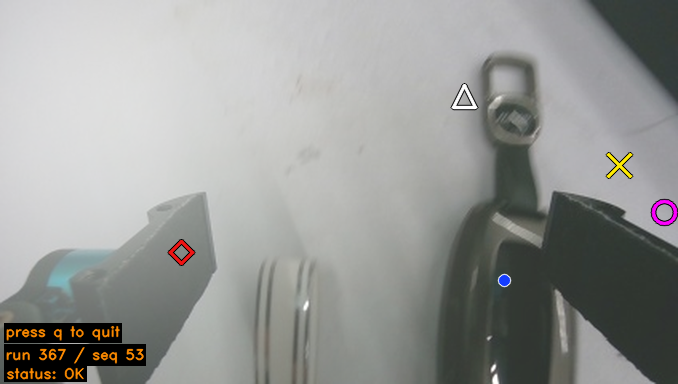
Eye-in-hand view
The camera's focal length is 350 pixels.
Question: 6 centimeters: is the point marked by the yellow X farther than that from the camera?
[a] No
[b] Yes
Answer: b

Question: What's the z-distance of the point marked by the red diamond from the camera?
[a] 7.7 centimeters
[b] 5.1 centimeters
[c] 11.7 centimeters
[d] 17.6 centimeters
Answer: a

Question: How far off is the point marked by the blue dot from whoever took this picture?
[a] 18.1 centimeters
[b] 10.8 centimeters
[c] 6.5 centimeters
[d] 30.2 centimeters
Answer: b

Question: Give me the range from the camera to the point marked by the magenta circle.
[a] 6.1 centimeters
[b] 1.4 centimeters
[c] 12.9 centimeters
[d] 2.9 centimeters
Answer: c

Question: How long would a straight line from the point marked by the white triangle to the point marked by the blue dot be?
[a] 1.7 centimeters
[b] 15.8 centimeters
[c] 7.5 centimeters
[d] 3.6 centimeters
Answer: c

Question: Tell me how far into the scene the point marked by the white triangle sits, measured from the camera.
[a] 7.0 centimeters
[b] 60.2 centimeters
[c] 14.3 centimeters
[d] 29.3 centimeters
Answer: c

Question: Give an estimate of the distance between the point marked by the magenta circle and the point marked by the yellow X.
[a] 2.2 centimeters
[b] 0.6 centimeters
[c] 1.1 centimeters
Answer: a

